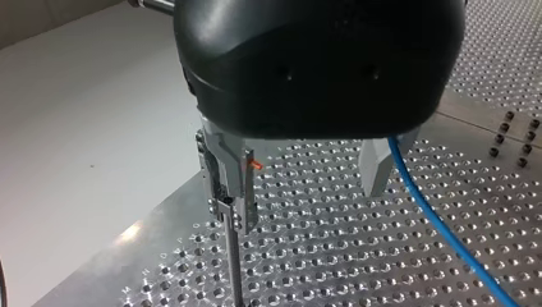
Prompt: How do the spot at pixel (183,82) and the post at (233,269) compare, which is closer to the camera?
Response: the post at (233,269)

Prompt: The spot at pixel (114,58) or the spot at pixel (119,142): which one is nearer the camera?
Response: the spot at pixel (119,142)

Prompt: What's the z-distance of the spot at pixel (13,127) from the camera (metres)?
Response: 1.59 meters

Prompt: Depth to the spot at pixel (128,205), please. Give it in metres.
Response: 1.28 meters

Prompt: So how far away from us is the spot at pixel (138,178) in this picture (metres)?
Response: 1.37 meters

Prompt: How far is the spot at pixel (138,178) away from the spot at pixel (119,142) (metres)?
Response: 0.24 meters

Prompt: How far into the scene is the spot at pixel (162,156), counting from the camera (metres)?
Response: 1.46 meters

